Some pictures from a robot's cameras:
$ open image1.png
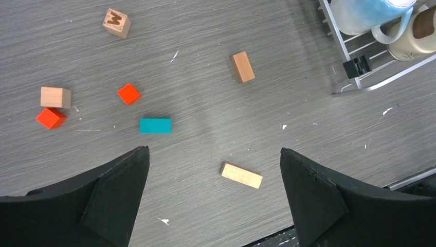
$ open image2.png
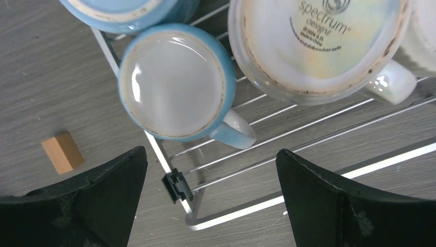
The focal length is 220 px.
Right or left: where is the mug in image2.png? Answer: right
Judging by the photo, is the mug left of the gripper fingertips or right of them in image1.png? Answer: right
